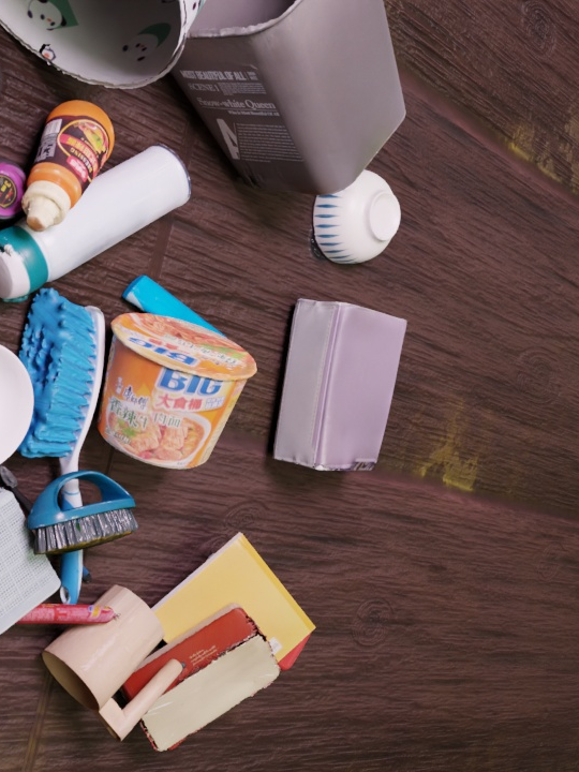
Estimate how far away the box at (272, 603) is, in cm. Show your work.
Edge pixels: (219, 549), (300, 652)
Real size across the line of sight ≈ 16.0 cm
Apparent size = sqrt((300 - 219)^2 + (652 - 549)^2) = 131 px
Focal length ≈ 980 px
Depth = focal length * real size / apparent size = 980 * 16.0 / 131 = 119.7 cm
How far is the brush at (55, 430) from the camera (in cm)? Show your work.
Edge pixels: (82, 306), (61, 601)
Real size across the line of sight ≈ 28.9 cm
Apparent size = sqrt((82 - 61)^2 + (601 - 306)^2) = 296 px
Depth = focal length * real size / apparent size = 980 * 28.9 / 296 = 95.7 cm
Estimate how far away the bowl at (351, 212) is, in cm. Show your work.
Edge pixels: (364, 170), (364, 262)
Real size across the line of sight ≈ 11.2 cm
Apparent size = 262 - 170 = 92 px
Depth = focal length * real size / apparent size = 980 * 11.2 / 92 = 119.3 cm
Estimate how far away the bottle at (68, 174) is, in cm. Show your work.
Edge pixels: (83, 100), (41, 231)
Real size across the line of sight ≈ 12.4 cm
Apparent size = sqrt((83 - 41)^2 + (231 - 100)^2) = 138 px
Depth = focal length * real size / apparent size = 980 * 12.4 / 138 = 88.1 cm
